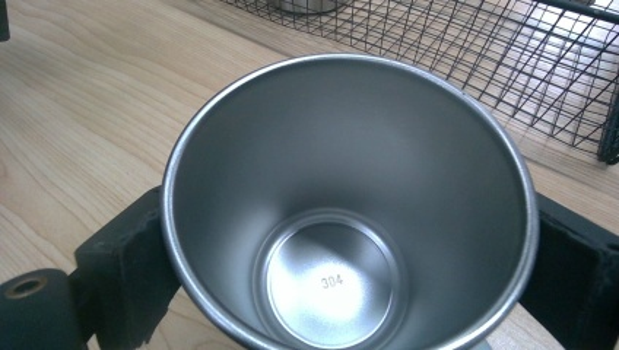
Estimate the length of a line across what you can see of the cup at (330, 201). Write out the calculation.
Physical span ≈ 7.9 cm
Endpoints: (162, 201), (535, 201)
Apparent span = 535 - 162 = 373 px
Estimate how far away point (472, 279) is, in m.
0.077
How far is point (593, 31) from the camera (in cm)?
27.2
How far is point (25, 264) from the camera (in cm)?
16.9
